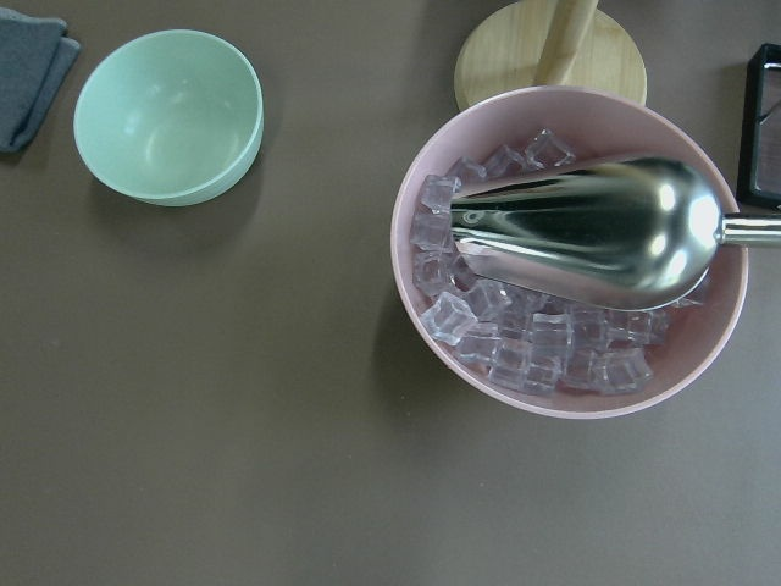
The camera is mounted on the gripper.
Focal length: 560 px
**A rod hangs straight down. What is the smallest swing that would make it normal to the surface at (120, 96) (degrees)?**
around 65 degrees

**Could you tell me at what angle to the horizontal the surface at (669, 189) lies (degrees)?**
around 3 degrees

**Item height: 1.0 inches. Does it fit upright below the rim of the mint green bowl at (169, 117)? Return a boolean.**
true

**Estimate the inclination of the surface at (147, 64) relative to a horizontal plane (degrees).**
around 61 degrees

